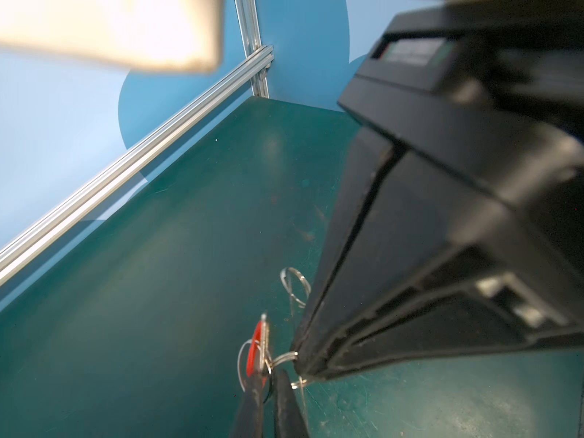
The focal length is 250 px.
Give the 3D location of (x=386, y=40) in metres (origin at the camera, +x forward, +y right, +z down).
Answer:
(0.079, 0.026, -0.047)

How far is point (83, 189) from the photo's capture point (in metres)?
0.400

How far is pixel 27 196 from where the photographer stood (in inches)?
13.99

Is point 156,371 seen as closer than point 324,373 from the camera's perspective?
No

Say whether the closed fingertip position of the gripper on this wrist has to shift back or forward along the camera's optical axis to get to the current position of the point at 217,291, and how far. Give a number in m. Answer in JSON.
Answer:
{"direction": "forward", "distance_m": 0.266}

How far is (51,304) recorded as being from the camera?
35.5 cm

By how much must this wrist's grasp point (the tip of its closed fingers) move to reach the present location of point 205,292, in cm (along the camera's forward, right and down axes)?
(26.6, -12.2, 4.7)

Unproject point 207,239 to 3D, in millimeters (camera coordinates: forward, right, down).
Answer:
(415, -150, 36)

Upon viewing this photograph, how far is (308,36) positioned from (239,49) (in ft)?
0.558

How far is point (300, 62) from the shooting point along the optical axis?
0.636 m

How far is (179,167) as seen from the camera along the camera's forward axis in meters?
0.548

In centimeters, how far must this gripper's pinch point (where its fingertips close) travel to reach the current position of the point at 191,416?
25.5

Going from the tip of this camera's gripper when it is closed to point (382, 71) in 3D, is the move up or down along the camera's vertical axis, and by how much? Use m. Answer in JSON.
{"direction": "up", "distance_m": 0.095}

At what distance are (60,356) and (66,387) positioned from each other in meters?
0.049

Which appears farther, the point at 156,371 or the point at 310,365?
the point at 156,371

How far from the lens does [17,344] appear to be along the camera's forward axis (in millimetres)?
318

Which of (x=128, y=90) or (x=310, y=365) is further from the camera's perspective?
(x=128, y=90)

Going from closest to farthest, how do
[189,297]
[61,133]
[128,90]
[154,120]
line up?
[189,297], [61,133], [128,90], [154,120]

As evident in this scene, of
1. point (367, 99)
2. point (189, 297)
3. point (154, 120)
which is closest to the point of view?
point (367, 99)

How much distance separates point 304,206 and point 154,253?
278 millimetres

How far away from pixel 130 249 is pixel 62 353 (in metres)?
0.172

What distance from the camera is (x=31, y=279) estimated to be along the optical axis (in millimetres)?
378

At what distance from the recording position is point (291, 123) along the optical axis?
61.3 cm

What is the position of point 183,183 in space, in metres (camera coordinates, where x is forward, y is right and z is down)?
(0.514, -0.237, -0.069)

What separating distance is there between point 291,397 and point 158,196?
0.515 m

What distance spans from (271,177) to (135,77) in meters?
0.301

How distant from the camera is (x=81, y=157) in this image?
16.01 inches
